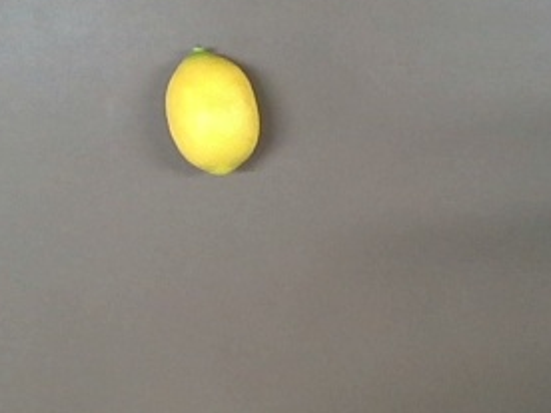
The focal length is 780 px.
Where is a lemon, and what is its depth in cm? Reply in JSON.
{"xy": [214, 116], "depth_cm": 52.3}
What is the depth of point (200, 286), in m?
0.601
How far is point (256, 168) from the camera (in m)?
0.587
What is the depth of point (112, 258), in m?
0.600
